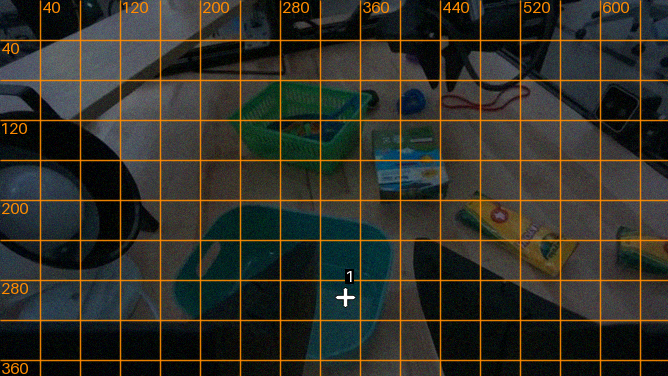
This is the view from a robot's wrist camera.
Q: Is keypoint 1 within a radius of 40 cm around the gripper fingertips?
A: Yes.
